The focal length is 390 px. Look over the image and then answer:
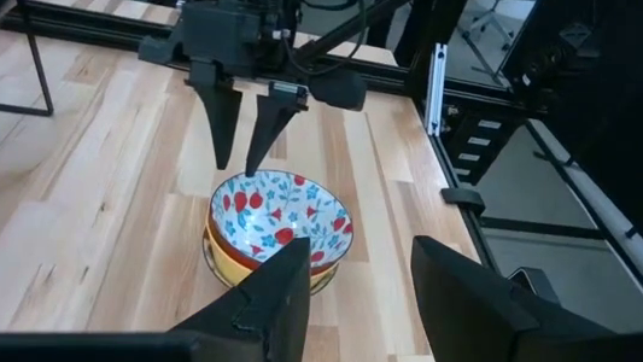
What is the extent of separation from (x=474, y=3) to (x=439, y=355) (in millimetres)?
4210

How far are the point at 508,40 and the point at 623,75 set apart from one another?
54.88 inches

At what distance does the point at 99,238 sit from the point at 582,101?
267.3 centimetres

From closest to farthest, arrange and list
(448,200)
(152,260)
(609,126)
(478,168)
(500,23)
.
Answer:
1. (152,260)
2. (448,200)
3. (478,168)
4. (609,126)
5. (500,23)

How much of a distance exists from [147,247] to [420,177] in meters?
0.359

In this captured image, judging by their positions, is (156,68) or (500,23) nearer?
(156,68)

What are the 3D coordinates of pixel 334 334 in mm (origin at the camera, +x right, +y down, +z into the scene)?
(12, 141, 353)

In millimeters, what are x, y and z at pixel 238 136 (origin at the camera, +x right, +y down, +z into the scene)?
(-111, -59, 527)

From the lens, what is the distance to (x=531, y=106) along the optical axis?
747 millimetres

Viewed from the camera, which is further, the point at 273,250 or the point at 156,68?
the point at 156,68

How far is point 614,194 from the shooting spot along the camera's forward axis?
6.731 ft

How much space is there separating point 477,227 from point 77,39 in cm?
64.9

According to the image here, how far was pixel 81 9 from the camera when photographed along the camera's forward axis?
67.6cm

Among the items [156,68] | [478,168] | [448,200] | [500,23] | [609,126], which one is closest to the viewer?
[448,200]

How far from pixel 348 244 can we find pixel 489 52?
355.5 cm

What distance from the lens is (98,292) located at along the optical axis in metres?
0.335

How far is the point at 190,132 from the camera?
0.513 metres

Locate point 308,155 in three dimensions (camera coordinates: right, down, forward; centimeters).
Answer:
(-1.8, -3.5, 53.1)

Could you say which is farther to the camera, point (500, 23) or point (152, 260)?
point (500, 23)

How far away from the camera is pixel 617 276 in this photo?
175.2 cm

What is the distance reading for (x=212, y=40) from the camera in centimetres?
29.0

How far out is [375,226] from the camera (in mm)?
464

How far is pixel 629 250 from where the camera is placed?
187.2 centimetres
